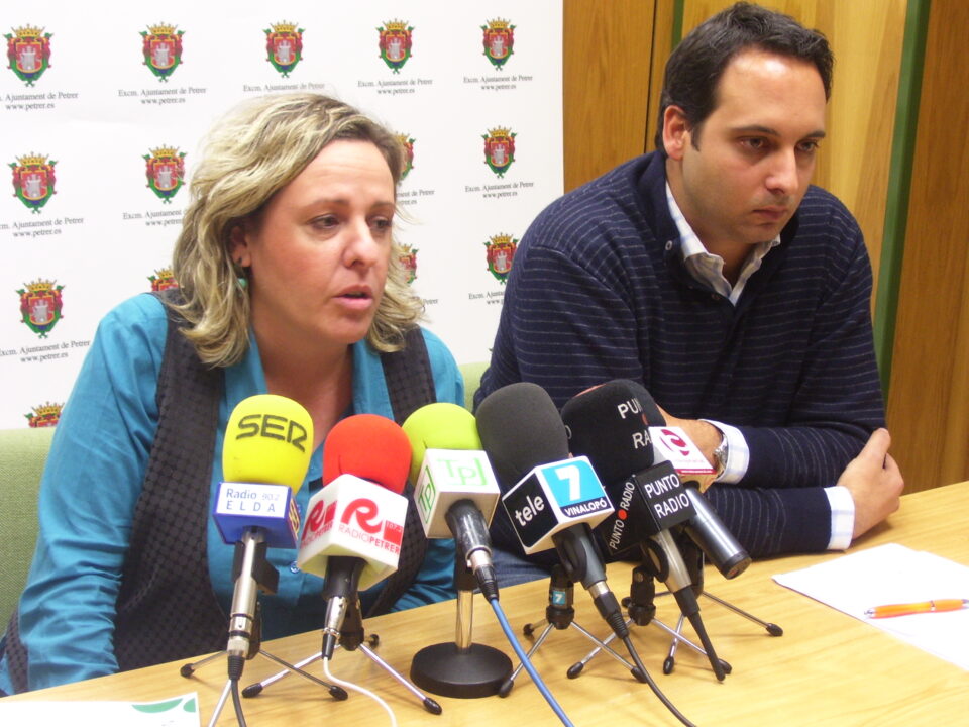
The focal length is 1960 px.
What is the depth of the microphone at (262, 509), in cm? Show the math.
Edges: (272, 395), (239, 654)
True span across the line of sight ≈ 22.2 cm
Span in pixels = √((272 - 239)² + (654 - 395)²) = 261 px
Distance from the camera = focal length · true span / span in pixels = 1960 · 22.2 / 261 = 166.7 cm
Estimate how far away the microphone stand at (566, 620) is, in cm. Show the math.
Edges: (505, 681), (643, 680)
True span across the line of sight ≈ 12.6 cm
Span in pixels = √((643 - 505)² + (681 - 680)²) = 138 px
Distance from the camera = focal length · true span / span in pixels = 1960 · 12.6 / 138 = 179.0 cm
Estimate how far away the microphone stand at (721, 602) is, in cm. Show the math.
Edges: (696, 553), (782, 636)
True span across the line of sight ≈ 11.1 cm
Span in pixels = √((782 - 696)² + (636 - 553)²) = 120 px
Distance from the camera = focal length · true span / span in pixels = 1960 · 11.1 / 120 = 181.3 cm
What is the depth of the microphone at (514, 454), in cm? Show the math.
Edges: (533, 385), (617, 636)
True span across the line of sight ≈ 23.5 cm
Span in pixels = √((617 - 533)² + (636 - 385)²) = 265 px
Distance from the camera = focal length · true span / span in pixels = 1960 · 23.5 / 265 = 173.8 cm
